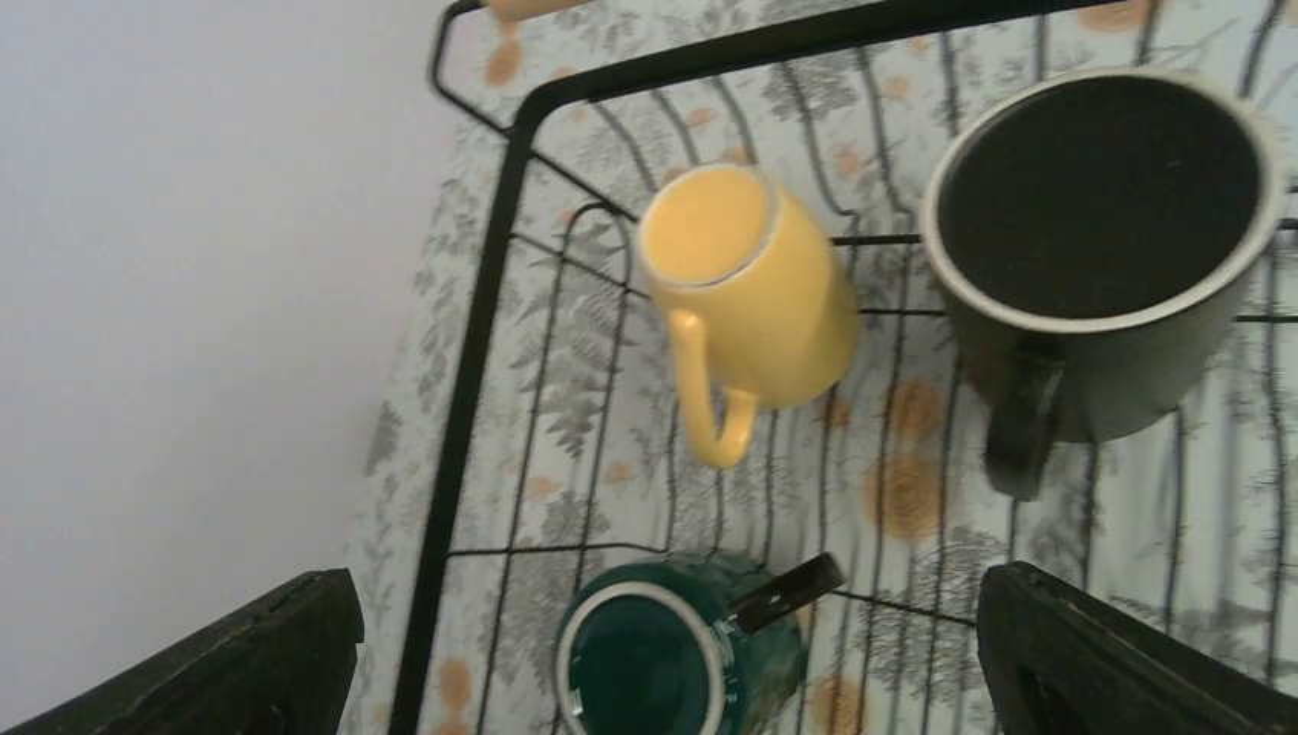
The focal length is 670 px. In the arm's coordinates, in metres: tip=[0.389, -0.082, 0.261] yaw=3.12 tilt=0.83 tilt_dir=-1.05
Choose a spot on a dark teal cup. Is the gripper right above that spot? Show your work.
Dark teal cup: at (683, 650)
Going straight down, the gripper lands at: (936, 552)
Error right in the picture: about -0.074 m
Error up in the picture: about -0.033 m
Picture right, in the arm's axes = (cos(yaw), sin(yaw)) = (cos(3.12), sin(3.12)) = (-1.000, 0.022)
Picture up, in the arm's axes = (-sin(yaw), cos(yaw)) = (-0.022, -1.000)
Move = error right * picture right + error up * picture up = -0.074 * (-1.000, 0.022) + (-0.033) * (-0.022, -1.000) = (0.075, 0.031) m
New position = tip + move = (0.389, -0.082) + (0.075, 0.031) = (0.464, -0.051) m
Distance to move = sqrt(0.075^2 + 0.031^2) = 0.081 m
Lined up (within 0.02 m)? 0.081 >= 0.02, so no
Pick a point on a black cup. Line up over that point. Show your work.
Black cup: at (1110, 184)
Going straight down, the gripper lands at: (936, 552)
Error right in the picture: about 0.075 m
Error up in the picture: about 0.100 m
Picture right, in the arm's axes = (cos(yaw), sin(yaw)) = (cos(3.12), sin(3.12)) = (-1.000, 0.022)
Picture up, in the arm's axes = (-sin(yaw), cos(yaw)) = (-0.022, -1.000)
Move = error right * picture right + error up * picture up = 0.075 * (-1.000, 0.022) + 0.100 * (-0.022, -1.000) = (-0.077, -0.098) m
New position = tip + move = (0.389, -0.082) + (-0.077, -0.098) = (0.312, -0.180) m
Distance to move = sqrt((-0.077)^2 + (-0.098)^2) = 0.125 m
Already lined up (within 0.02 m)? 0.125 >= 0.02, so no
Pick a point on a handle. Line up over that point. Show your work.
Handle: at (813, 578)
Going straight down, the gripper lands at: (936, 552)
Error right in the picture: about -0.039 m
Error up in the picture: about -0.009 m
Picture right, in the arm's axes = (cos(yaw), sin(yaw)) = (cos(3.12), sin(3.12)) = (-1.000, 0.022)
Picture up, in the arm's axes = (-sin(yaw), cos(yaw)) = (-0.022, -1.000)
Move = error right * picture right + error up * picture up = -0.039 * (-1.000, 0.022) + (-0.009) * (-0.022, -1.000) = (0.039, 0.008) m
New position = tip + move = (0.389, -0.082) + (0.039, 0.008) = (0.428, -0.074) m
Distance to move = sqrt(0.039^2 + 0.008^2) = 0.040 m
Already lined up (within 0.02 m)? 0.040 >= 0.02, so no
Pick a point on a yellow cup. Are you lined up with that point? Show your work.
Yellow cup: at (750, 290)
Going straight down, the gripper lands at: (936, 552)
Error right in the picture: about -0.033 m
Error up in the picture: about 0.093 m
Picture right, in the arm's axes = (cos(yaw), sin(yaw)) = (cos(3.12), sin(3.12)) = (-1.000, 0.022)
Picture up, in the arm's axes = (-sin(yaw), cos(yaw)) = (-0.022, -1.000)
Move = error right * picture right + error up * picture up = -0.033 * (-1.000, 0.022) + 0.093 * (-0.022, -1.000) = (0.031, -0.094) m
New position = tip + move = (0.389, -0.082) + (0.031, -0.094) = (0.420, -0.176) m
Distance to move = sqrt(0.031^2 + (-0.094)^2) = 0.099 m
Lined up (within 0.02 m)? 0.099 >= 0.02, so no
